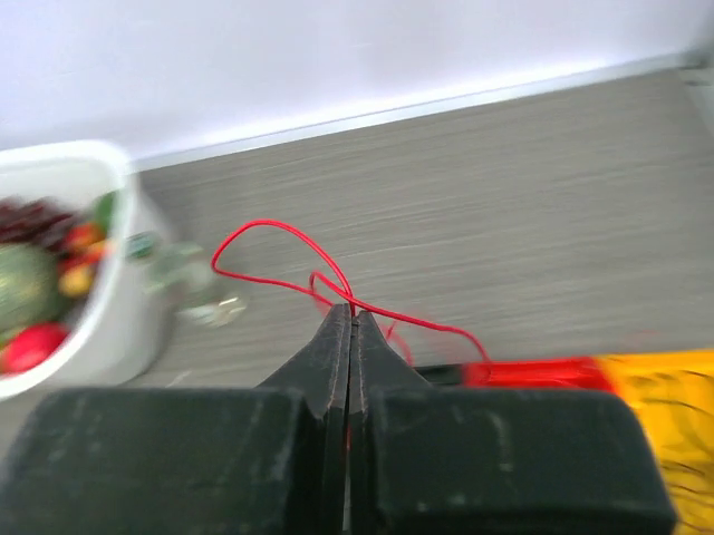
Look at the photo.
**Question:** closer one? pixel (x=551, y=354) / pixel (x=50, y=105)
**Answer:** Pixel (x=551, y=354).

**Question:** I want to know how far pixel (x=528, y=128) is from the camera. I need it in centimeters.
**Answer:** ~56.6 centimetres.

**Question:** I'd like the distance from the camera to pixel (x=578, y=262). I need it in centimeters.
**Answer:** ~48.1 centimetres.

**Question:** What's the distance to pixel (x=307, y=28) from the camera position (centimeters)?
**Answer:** ~51.5 centimetres.

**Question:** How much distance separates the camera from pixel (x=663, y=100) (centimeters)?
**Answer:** ~54.4 centimetres.

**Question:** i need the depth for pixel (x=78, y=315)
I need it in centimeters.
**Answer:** ~55.7 centimetres.

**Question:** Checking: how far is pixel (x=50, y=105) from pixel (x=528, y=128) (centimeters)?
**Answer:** ~64.8 centimetres.

